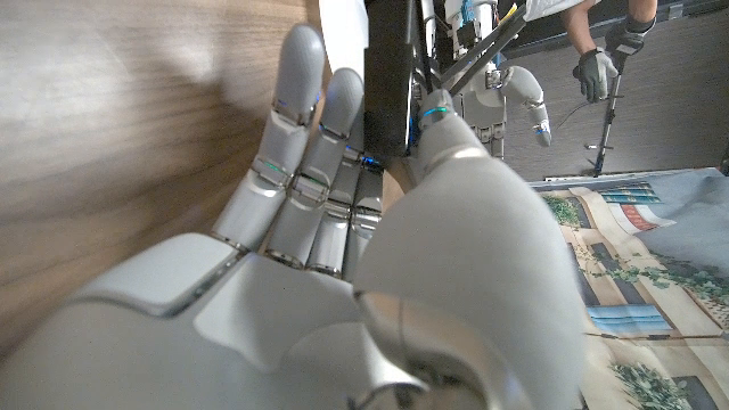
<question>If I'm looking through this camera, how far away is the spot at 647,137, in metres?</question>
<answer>The depth is 1.524 metres.</answer>
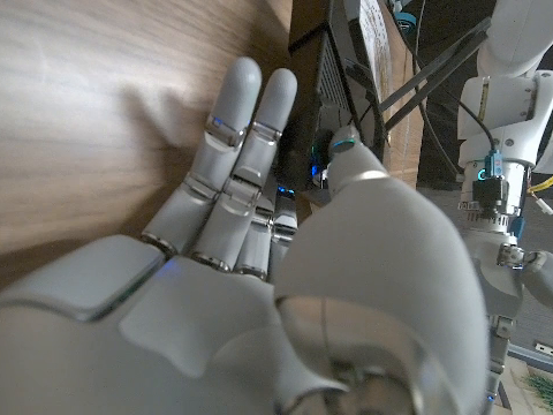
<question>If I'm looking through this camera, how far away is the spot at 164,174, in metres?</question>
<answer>The depth is 0.125 metres.</answer>
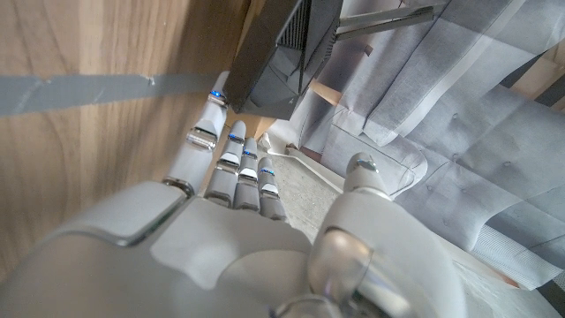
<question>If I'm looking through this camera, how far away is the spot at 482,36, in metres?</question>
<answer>The depth is 0.413 metres.</answer>
